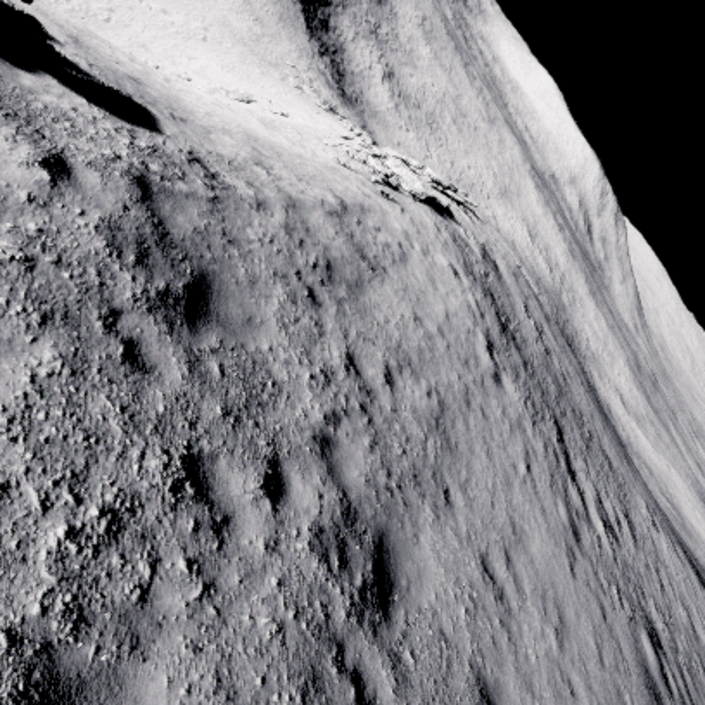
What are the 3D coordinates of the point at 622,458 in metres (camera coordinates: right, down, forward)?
(13.56, 5.32, 26.45)

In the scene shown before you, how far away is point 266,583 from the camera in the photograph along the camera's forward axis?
5.45 m

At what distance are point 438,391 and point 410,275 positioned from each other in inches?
160

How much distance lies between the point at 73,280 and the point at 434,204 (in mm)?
20104

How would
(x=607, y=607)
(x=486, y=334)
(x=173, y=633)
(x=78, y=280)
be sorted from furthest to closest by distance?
(x=486, y=334)
(x=607, y=607)
(x=78, y=280)
(x=173, y=633)

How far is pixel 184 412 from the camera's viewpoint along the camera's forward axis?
5.78 meters

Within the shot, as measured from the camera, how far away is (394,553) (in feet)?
24.1

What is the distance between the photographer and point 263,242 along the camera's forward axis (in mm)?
9072

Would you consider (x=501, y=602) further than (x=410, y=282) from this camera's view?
No

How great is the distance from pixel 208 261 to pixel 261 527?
3.62 meters

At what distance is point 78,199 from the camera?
6199mm

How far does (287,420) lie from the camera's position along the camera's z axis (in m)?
7.02

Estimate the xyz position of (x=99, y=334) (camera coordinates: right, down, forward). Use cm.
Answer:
(-237, -17, 547)

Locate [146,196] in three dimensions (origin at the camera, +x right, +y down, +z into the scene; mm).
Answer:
(-2551, -1953, 7213)

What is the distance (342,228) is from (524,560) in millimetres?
7991

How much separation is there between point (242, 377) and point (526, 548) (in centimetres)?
738

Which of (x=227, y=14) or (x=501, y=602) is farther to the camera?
(x=227, y=14)

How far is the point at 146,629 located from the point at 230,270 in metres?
4.81

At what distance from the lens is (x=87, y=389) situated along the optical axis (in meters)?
5.06

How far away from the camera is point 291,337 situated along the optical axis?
26.7 feet

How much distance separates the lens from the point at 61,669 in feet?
12.5

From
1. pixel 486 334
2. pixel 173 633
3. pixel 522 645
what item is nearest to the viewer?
pixel 173 633

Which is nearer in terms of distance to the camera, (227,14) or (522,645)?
(522,645)
